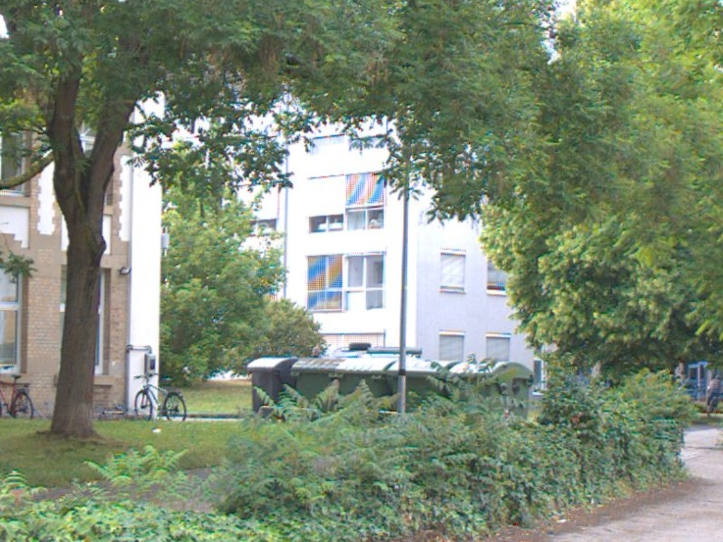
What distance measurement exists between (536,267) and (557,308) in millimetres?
2723

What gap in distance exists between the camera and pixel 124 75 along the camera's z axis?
53.3 feet

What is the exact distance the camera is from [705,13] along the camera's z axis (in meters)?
27.6

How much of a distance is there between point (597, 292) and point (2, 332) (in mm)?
19059

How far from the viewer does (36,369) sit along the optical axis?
3380 centimetres

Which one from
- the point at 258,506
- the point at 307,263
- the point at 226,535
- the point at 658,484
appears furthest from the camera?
the point at 307,263

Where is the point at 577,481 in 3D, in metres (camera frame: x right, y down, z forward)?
(2.24, 2.09, 16.64)

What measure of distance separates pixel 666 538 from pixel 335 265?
55.3 metres

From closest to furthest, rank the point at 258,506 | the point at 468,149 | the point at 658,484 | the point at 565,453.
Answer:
the point at 258,506 < the point at 468,149 < the point at 565,453 < the point at 658,484

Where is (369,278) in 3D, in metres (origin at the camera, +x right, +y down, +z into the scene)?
(0.31, 0.33, 65.48)

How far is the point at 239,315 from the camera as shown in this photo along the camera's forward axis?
52.6m

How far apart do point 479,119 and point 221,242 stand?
38737 mm

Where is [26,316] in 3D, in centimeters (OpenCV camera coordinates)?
(-724, 93, 3387)

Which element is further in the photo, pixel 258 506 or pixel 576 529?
pixel 576 529

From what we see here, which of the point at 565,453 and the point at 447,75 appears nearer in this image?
the point at 447,75

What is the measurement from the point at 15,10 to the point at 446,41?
449 cm

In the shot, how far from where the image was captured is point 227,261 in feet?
170

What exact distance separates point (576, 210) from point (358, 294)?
4736 centimetres

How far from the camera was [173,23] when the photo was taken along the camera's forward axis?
12.0 meters

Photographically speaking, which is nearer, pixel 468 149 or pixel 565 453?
pixel 468 149

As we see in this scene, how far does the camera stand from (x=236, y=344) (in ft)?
171

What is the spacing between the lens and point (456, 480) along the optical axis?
13.1 metres

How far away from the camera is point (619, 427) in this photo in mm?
18621
